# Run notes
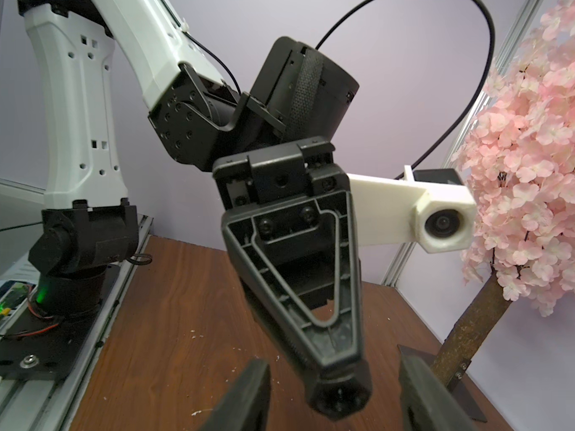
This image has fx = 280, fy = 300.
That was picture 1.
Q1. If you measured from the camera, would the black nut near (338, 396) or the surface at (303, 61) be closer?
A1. The black nut near (338, 396)

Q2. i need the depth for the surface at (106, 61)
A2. 377 mm

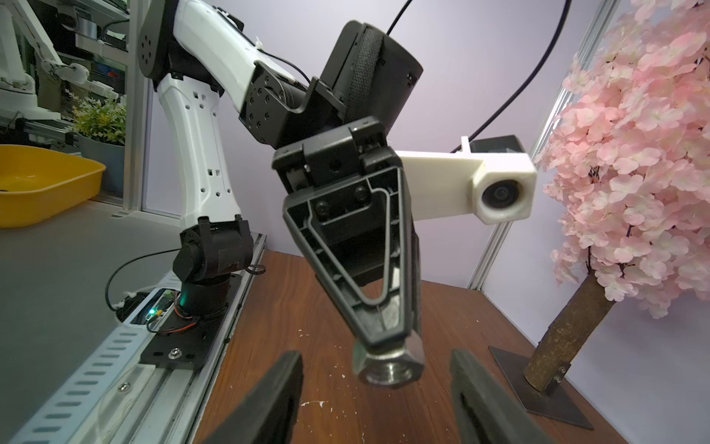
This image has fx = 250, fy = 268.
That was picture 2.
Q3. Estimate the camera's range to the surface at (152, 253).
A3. 545 mm

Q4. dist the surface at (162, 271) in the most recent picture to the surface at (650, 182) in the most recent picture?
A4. 818 mm

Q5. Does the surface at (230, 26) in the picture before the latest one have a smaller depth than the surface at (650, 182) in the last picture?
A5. No

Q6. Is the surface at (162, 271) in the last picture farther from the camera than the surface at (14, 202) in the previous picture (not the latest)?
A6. No

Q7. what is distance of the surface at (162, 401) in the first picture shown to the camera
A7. 368 mm

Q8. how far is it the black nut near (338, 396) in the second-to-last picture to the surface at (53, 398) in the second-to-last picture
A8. 381 mm

